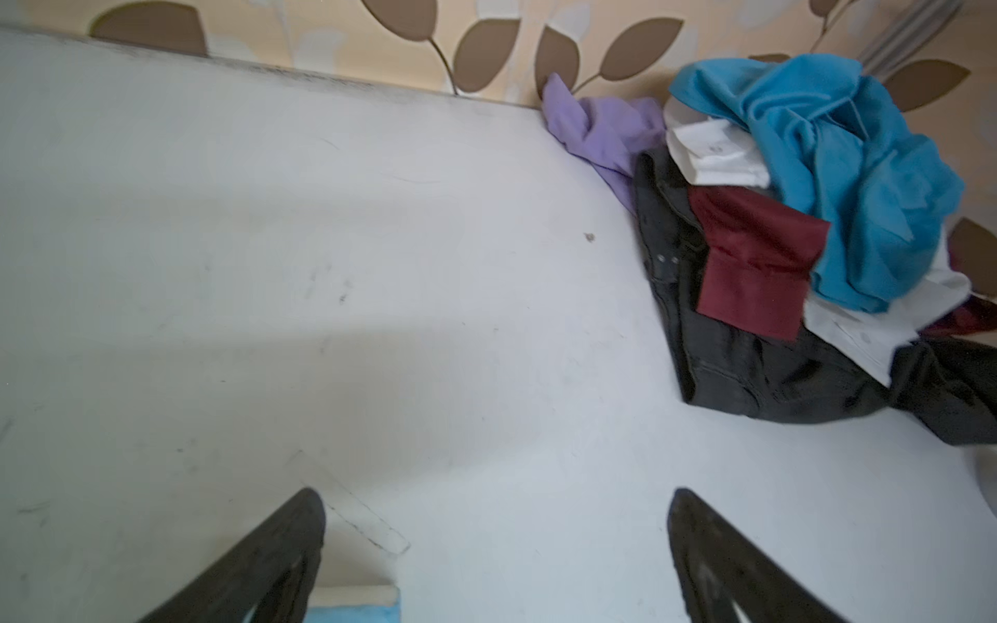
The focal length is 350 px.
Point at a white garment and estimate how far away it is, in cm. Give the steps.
Pixel: (714, 152)
Endpoints: (666, 134), (769, 177)
Size in pixels = sqrt((769 - 666)^2 + (177 - 134)^2) = 112 px
Real size: about 11.6 cm
Depth = focal length * real size / size in pixels = 350 * 11.6 / 112 = 36.2 cm
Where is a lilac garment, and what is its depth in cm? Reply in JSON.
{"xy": [607, 128], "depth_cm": 46.0}
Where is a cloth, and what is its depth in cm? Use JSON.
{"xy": [860, 174], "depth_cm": 36.6}
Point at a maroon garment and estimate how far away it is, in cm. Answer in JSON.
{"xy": [766, 243], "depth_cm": 36.0}
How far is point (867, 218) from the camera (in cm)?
33.7
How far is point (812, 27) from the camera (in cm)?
50.5
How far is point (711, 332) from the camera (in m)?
0.373
